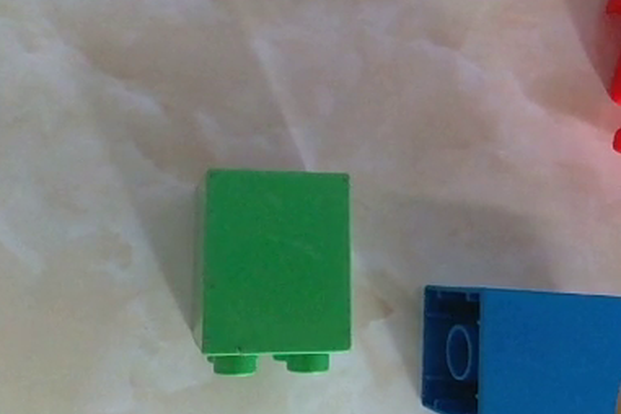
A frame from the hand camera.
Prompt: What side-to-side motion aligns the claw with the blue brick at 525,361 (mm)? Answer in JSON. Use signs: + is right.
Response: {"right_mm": 51}

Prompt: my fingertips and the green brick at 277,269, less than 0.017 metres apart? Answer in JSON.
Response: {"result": false}

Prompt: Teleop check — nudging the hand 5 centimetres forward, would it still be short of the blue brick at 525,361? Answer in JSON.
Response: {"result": false}

